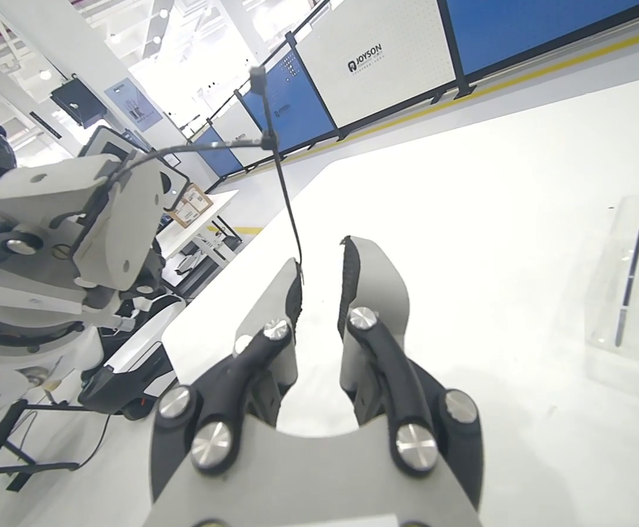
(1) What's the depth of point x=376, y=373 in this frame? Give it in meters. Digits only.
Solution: 0.076
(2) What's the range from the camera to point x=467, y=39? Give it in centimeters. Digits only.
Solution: 171.4
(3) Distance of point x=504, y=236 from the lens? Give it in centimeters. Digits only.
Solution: 24.3
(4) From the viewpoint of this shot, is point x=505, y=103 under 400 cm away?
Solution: Yes
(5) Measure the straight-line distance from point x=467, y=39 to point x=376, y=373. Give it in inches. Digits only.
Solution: 97.6
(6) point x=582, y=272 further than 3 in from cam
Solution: Yes
